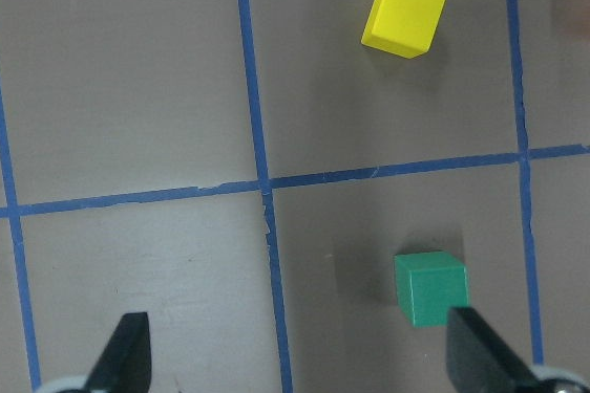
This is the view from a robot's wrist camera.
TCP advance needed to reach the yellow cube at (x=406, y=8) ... 0.25 m
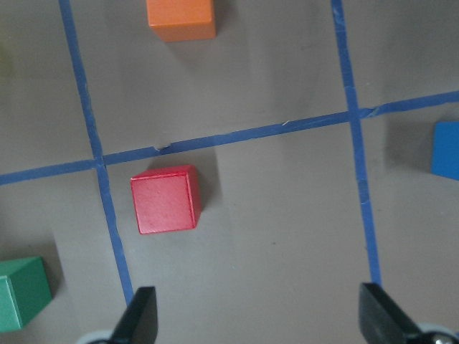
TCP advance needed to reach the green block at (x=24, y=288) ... 0.13 m
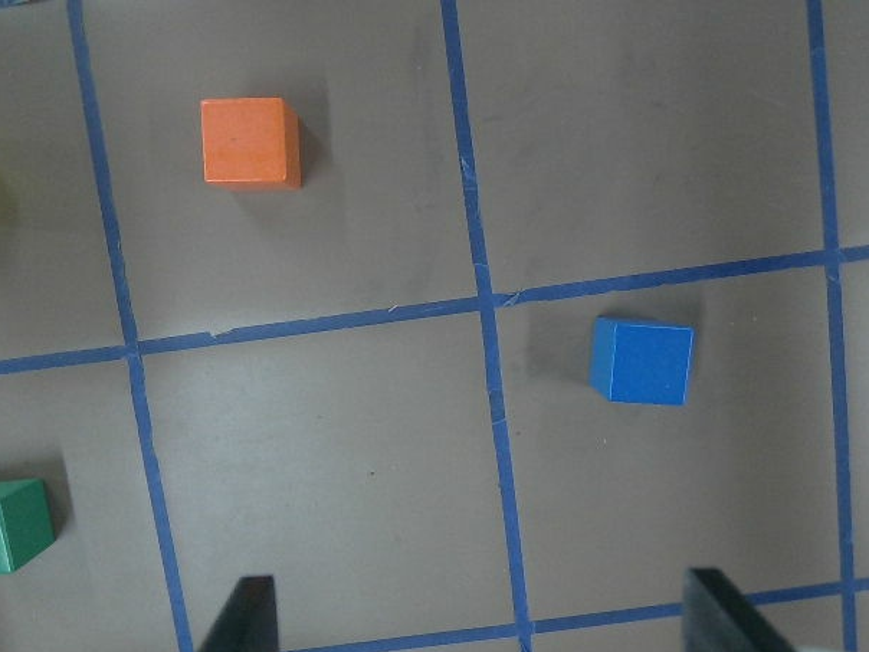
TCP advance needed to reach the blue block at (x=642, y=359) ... 0.25 m
